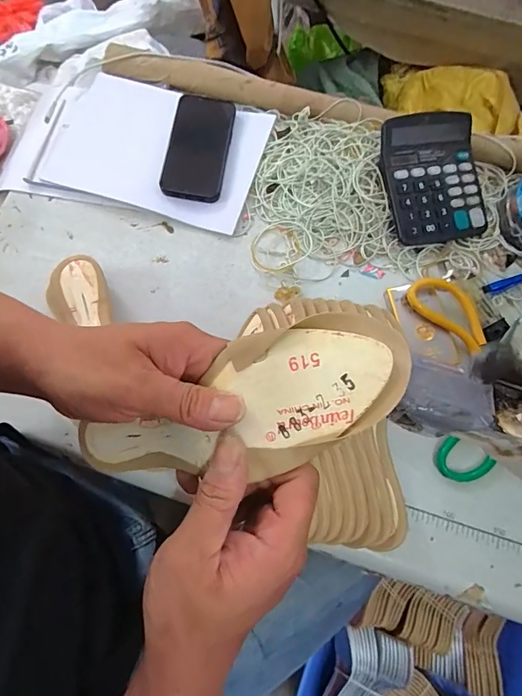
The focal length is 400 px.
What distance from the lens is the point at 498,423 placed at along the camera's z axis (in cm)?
24.7

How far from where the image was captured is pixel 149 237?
1.625ft

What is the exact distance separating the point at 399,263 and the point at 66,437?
42.3 cm

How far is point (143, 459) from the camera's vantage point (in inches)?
11.53

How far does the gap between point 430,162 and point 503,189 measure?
11.2 cm

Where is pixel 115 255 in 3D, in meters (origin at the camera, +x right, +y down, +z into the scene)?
(-0.177, -0.112, 0.485)

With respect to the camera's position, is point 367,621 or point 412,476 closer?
point 412,476

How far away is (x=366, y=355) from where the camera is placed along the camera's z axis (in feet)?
0.74

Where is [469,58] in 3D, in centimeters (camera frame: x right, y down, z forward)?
(41.9, -58.3, 80.6)

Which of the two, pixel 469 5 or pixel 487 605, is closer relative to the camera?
pixel 487 605

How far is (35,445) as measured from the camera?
423 millimetres

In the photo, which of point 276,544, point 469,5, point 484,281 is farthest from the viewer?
point 469,5

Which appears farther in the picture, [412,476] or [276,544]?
[412,476]

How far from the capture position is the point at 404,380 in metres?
0.23

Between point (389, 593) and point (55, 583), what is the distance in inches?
32.65

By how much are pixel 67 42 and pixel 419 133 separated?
72.0cm

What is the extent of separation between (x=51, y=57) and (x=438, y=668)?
1507 millimetres

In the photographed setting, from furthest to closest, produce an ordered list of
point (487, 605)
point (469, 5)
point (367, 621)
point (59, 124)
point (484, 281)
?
point (367, 621) > point (469, 5) > point (59, 124) > point (484, 281) > point (487, 605)

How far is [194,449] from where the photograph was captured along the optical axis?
0.25 metres

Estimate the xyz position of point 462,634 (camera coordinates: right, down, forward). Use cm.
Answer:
(46.1, 65.6, 91.7)

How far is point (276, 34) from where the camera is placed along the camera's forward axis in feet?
2.74

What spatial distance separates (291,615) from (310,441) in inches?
12.92

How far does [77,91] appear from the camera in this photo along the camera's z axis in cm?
54.9
